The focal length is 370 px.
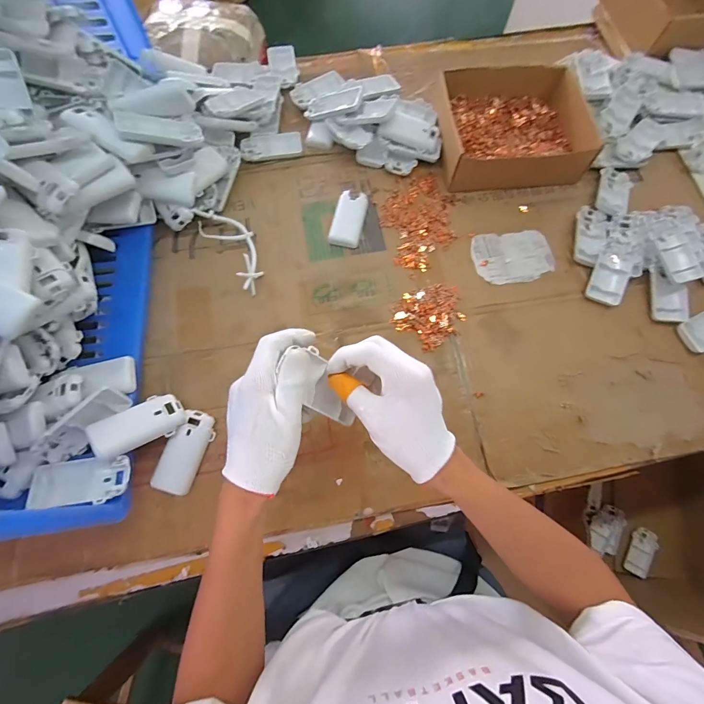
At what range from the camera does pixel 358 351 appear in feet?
1.055

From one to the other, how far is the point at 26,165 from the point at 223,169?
0.769ft

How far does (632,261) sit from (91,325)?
2.351ft

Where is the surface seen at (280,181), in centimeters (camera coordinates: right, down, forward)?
(-11.0, -26.2, 57.5)

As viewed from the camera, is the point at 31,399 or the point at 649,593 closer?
the point at 31,399

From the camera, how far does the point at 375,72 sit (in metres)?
0.658

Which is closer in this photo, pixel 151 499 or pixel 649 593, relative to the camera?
pixel 151 499

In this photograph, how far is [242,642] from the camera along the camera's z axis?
31.8 centimetres

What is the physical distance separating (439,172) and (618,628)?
1.904ft

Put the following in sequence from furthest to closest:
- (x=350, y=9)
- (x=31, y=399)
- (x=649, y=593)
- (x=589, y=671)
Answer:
(x=350, y=9)
(x=649, y=593)
(x=31, y=399)
(x=589, y=671)

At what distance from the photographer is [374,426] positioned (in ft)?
1.030

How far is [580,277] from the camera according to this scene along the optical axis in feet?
1.724

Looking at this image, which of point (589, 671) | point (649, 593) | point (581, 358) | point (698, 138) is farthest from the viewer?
point (649, 593)

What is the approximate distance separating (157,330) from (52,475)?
19.6cm

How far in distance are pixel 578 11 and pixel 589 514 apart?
4.125 feet

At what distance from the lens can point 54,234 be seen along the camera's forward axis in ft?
1.277

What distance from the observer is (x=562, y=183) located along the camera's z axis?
1.893 ft

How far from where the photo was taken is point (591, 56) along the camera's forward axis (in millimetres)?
626

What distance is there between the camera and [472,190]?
1.898ft

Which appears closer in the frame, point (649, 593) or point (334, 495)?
point (334, 495)

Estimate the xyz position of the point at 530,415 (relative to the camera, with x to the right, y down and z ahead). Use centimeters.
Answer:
(22.4, 8.0, 46.9)

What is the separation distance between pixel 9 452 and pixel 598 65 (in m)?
0.981

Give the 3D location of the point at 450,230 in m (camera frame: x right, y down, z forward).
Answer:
(0.145, -0.179, 0.549)
